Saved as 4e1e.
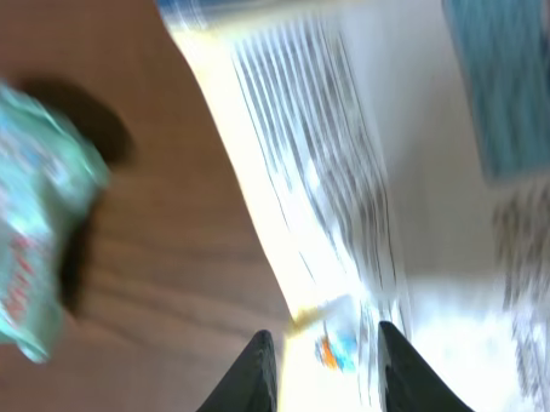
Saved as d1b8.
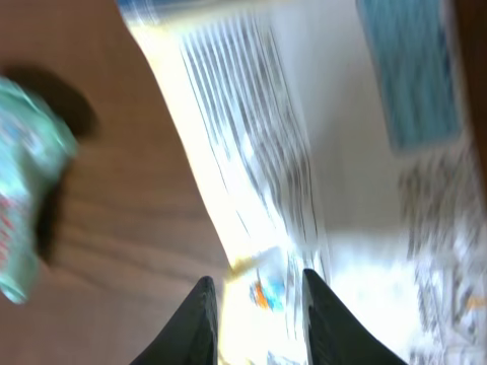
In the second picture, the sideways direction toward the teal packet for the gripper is left.
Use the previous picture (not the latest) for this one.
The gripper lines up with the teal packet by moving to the left.
